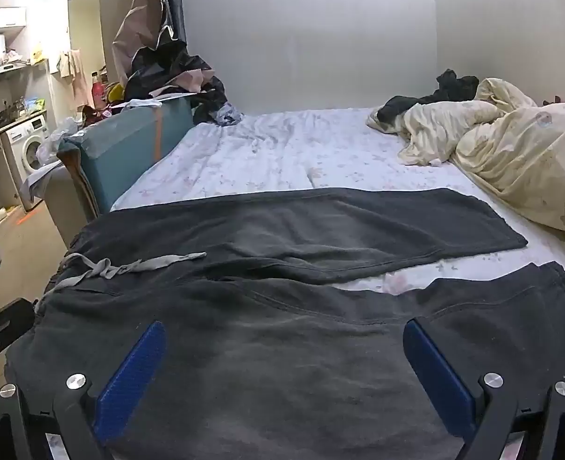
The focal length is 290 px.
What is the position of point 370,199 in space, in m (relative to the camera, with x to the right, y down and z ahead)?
(0.182, -0.063, 0.579)

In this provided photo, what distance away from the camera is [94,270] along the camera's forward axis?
1.382 feet

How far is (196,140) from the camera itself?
108.2cm

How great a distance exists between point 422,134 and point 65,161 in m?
1.029

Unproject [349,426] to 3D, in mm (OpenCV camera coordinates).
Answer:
(63, 185, 221)

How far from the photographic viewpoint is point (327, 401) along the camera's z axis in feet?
0.816

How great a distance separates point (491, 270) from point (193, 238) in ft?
1.729

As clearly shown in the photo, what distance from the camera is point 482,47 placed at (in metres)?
0.968

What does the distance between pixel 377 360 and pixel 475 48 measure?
1604 mm

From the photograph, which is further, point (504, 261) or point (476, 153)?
point (476, 153)

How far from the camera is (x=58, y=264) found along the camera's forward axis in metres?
1.220

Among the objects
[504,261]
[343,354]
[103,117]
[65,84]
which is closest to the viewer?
[343,354]

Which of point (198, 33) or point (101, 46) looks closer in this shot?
point (198, 33)

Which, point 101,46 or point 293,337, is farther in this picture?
point 101,46

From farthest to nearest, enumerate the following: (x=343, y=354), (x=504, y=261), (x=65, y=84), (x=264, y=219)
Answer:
(x=65, y=84) > (x=264, y=219) > (x=504, y=261) > (x=343, y=354)

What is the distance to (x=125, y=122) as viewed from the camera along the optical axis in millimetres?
656

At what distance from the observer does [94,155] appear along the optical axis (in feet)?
1.704

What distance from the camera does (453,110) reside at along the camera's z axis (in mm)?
793

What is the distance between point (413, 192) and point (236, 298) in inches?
18.46

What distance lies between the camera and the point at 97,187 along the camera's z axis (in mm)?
545

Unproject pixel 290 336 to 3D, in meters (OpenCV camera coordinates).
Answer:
(0.010, 0.126, 0.324)

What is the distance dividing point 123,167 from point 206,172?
23.2 centimetres

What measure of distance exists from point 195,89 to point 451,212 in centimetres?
116.2
